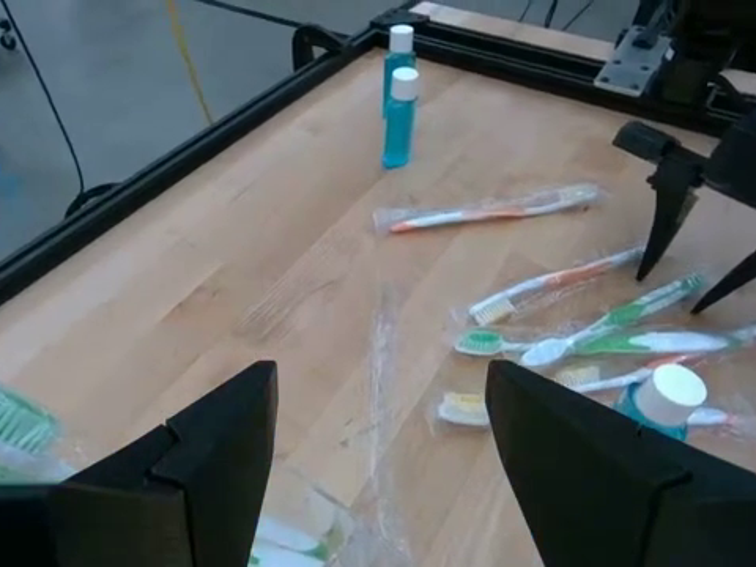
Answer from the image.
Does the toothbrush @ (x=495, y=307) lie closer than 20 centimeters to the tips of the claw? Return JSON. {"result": false}
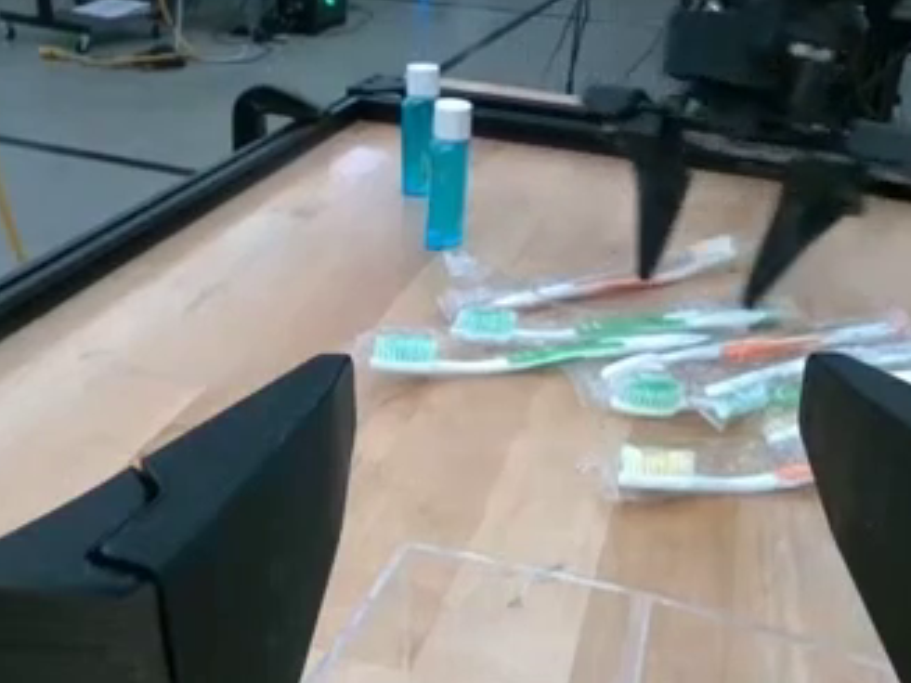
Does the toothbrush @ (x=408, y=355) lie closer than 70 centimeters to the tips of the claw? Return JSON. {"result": true}
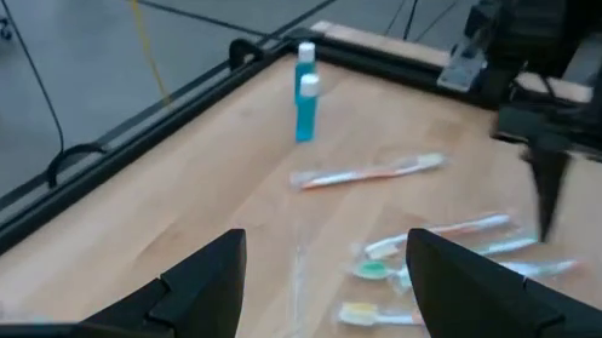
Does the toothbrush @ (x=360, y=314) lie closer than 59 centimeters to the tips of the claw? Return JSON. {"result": true}
